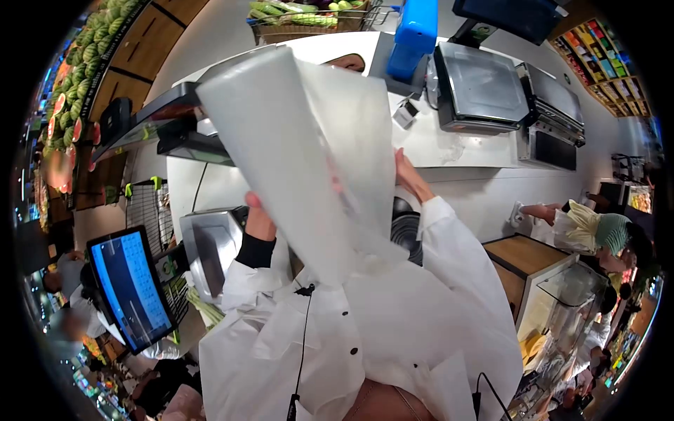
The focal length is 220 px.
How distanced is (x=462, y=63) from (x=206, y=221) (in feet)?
3.411

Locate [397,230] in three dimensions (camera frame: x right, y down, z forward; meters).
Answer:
(0.272, 0.066, 1.008)

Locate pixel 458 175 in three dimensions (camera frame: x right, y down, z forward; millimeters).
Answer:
(840, -293, 1363)

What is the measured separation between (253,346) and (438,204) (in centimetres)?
48.7

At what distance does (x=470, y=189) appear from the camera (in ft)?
4.708

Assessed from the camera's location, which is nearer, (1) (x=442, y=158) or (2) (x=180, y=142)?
(2) (x=180, y=142)

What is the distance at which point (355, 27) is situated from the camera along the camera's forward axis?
2.483ft

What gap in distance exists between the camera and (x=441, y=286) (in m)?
0.345

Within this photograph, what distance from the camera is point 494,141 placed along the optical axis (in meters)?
0.697

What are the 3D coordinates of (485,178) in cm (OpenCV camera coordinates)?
(112.3, -30.0, 139.2)

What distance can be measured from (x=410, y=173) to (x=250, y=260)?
415mm

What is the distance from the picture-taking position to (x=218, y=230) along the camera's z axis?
651 mm

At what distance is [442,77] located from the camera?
0.558 m

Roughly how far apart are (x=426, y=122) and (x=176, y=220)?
1.131m

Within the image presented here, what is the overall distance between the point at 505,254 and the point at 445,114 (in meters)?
0.994

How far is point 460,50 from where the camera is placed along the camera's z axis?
1.636 feet

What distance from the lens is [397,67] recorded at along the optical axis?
1.901 ft

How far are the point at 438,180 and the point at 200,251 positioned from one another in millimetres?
1416

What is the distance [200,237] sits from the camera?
2.126ft
